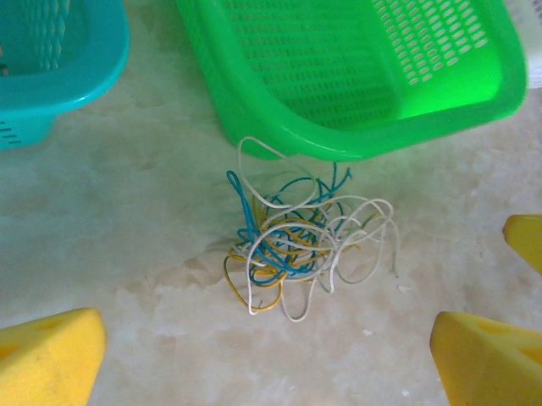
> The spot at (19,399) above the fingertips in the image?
No.
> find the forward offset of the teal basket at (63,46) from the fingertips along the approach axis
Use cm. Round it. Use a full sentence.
The remaining forward travel before the fingers are even with the teal basket at (63,46) is 9 cm.
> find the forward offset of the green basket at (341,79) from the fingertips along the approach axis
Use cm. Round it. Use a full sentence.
The remaining forward travel before the fingers are even with the green basket at (341,79) is 25 cm.
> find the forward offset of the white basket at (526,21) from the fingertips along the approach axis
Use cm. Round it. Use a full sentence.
The remaining forward travel before the fingers are even with the white basket at (526,21) is 25 cm.
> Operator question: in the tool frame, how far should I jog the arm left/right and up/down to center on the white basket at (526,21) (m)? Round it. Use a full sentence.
Aligning the claw with the white basket at (526,21) in the gripper's frame takes 0.21 m right and 0.09 m up.
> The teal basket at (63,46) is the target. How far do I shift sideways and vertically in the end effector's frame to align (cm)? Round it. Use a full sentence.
In gripper coordinates, pointing the fingers straight at the teal basket at (63,46) calls for a shift of 9 cm left and 7 cm up.
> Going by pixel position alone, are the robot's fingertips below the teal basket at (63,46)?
Yes.
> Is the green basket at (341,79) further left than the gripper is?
No
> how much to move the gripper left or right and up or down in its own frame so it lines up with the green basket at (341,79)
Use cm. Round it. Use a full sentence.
In the end effector's frame, pointing the fingers straight at the green basket at (341,79) calls for a shift of 7 cm right and 4 cm up.
